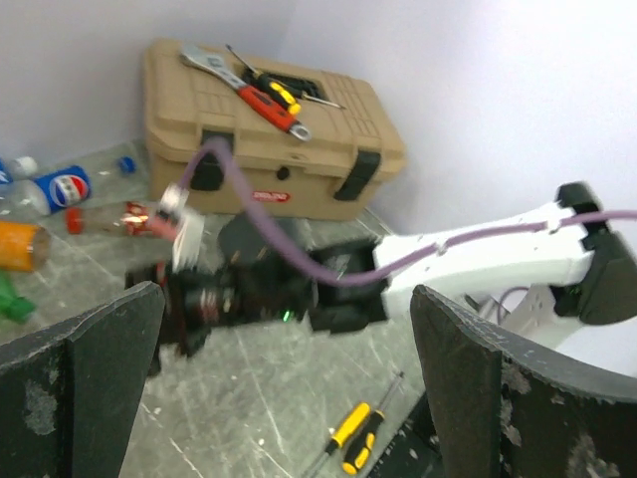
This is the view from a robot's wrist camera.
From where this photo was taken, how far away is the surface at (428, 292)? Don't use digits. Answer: thirteen centimetres
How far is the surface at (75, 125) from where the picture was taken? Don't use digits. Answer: seventy centimetres
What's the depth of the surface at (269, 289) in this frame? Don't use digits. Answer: thirty-eight centimetres
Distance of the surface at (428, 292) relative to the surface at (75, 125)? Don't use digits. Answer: seventy-five centimetres
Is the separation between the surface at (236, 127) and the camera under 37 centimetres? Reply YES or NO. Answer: NO
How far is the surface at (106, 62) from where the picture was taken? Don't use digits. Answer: sixty-seven centimetres
